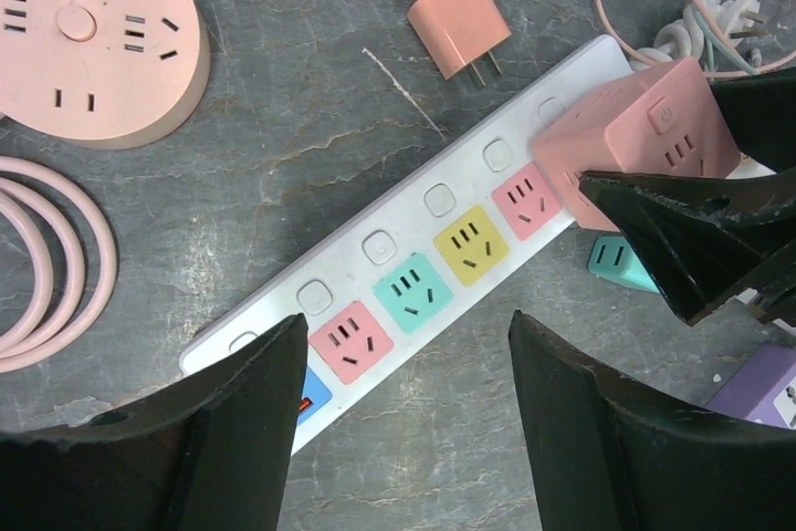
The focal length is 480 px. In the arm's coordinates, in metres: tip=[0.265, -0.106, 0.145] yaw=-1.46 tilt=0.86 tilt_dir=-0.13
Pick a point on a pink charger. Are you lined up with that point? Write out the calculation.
Pink charger: pixel (643, 126)
Where the gripper would land if it went straight down: (357, 292)
Offset right in the picture ≈ 0.113 m
Offset up in the picture ≈ 0.075 m
Picture right, in the arm's axes = (cos(yaw), sin(yaw)) = (cos(-1.46), sin(-1.46)) = (0.111, -0.994)
Picture up, in the arm's axes = (-sin(yaw), cos(yaw)) = (0.994, 0.111)
Move = offset right * picture right + offset up * picture up = 0.113 * (0.111, -0.994) + 0.075 * (0.994, 0.111) = (0.087, -0.104) m
New position = tip + move = (0.265, -0.106) + (0.087, -0.104) = (0.352, -0.210) m
Length of the move = sqrt(0.087^2 + (-0.104)^2) = 0.136 m
Lined up (within 0.02 m)? 0.136 >= 0.02, so no
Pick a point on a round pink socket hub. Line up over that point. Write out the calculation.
Round pink socket hub: pixel (90, 66)
Where the gripper would land if it went straight down: (357, 292)
Offset right in the picture ≈ -0.119 m
Offset up in the picture ≈ 0.105 m
Picture right, in the arm's axes = (cos(yaw), sin(yaw)) = (cos(-1.46), sin(-1.46)) = (0.111, -0.994)
Picture up, in the arm's axes = (-sin(yaw), cos(yaw)) = (0.994, 0.111)
Move = offset right * picture right + offset up * picture up = -0.119 * (0.111, -0.994) + 0.105 * (0.994, 0.111) = (0.091, 0.130) m
New position = tip + move = (0.265, -0.106) + (0.091, 0.130) = (0.356, 0.024) m
Length of the move = sqrt(0.091^2 + 0.130^2) = 0.159 m
Lined up to begin with (within 0.02 m)? 0.159 >= 0.02, so no
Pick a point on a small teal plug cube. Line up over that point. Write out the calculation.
Small teal plug cube: pixel (614, 264)
Where the gripper would land if it went straight down: (357, 292)
Offset right in the picture ≈ 0.159 m
Offset up in the picture ≈ 0.010 m
Picture right, in the arm's axes = (cos(yaw), sin(yaw)) = (cos(-1.46), sin(-1.46)) = (0.111, -0.994)
Picture up, in the arm's axes = (-sin(yaw), cos(yaw)) = (0.994, 0.111)
Move = offset right * picture right + offset up * picture up = 0.159 * (0.111, -0.994) + 0.010 * (0.994, 0.111) = (0.028, -0.157) m
New position = tip + move = (0.265, -0.106) + (0.028, -0.157) = (0.293, -0.263) m
Length of the move = sqrt(0.028^2 + (-0.157)^2) = 0.159 m
Lined up to begin with (within 0.02 m)? 0.159 >= 0.02, so no
